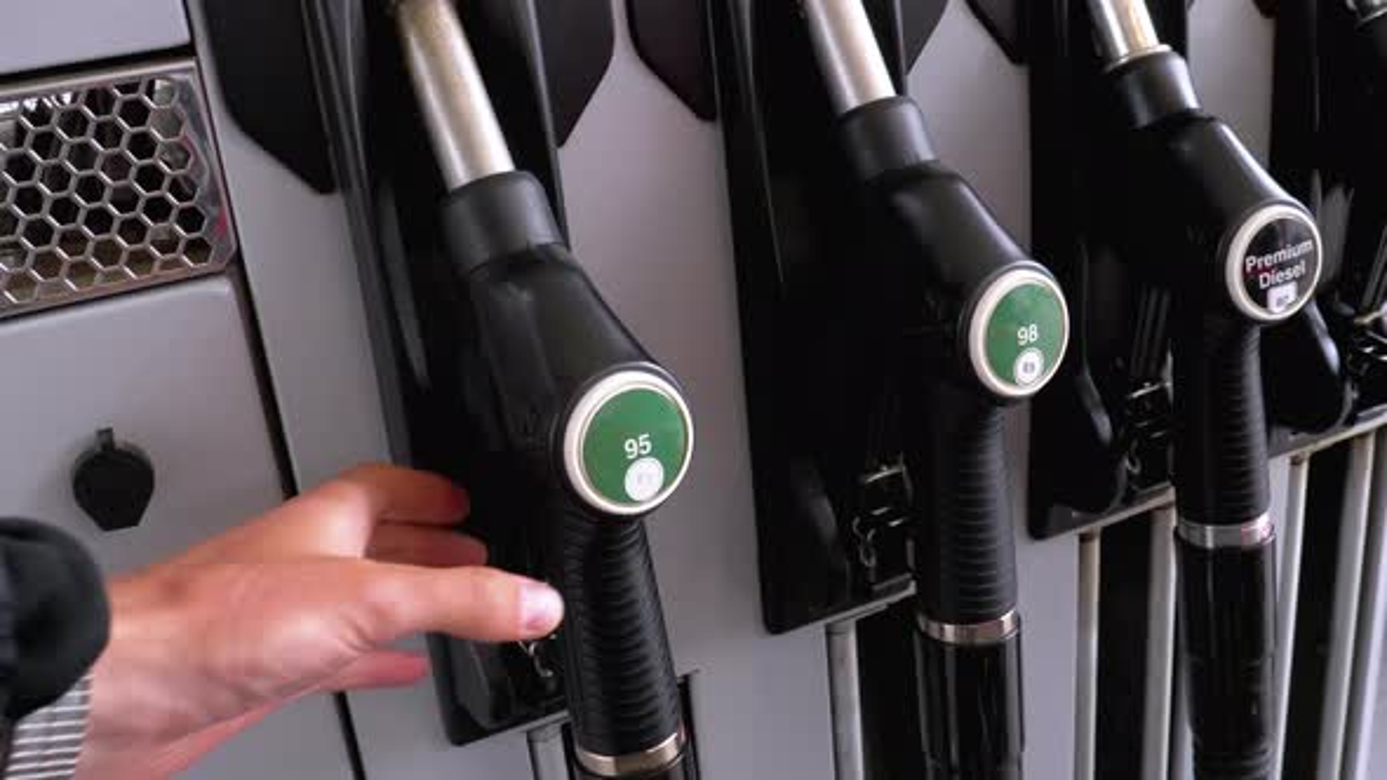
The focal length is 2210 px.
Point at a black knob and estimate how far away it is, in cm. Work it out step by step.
Position in the image: (114, 482)
Edge pixels: (106, 428), (121, 529)
Size in the image = √((121 - 106)² + (529 - 428)²) = 102 px
True size ≈ 4.9 cm
Depth = focal length × true size / size in the image = 2210 × 4.9 / 102 = 106.2 cm
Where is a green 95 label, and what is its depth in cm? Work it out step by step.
Position in the image: (633, 447)
Edge pixels: (600, 508), (664, 388)
Size in the image = √((664 - 600)² + (508 - 388)²) = 136 px
True size ≈ 6.0 cm
Depth = focal length × true size / size in the image = 2210 × 6.0 / 136 = 97.5 cm
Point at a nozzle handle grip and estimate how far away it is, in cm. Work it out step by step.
Position in the image: (612, 635)
Edge pixels: (577, 501), (635, 755)
Size in the image = √((635 - 577)² + (755 - 501)²) = 261 px
True size ≈ 12.1 cm
Depth = focal length × true size / size in the image = 2210 × 12.1 / 261 = 102.5 cm
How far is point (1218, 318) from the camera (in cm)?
114.2
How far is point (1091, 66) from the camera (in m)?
1.213
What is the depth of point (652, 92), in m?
1.128
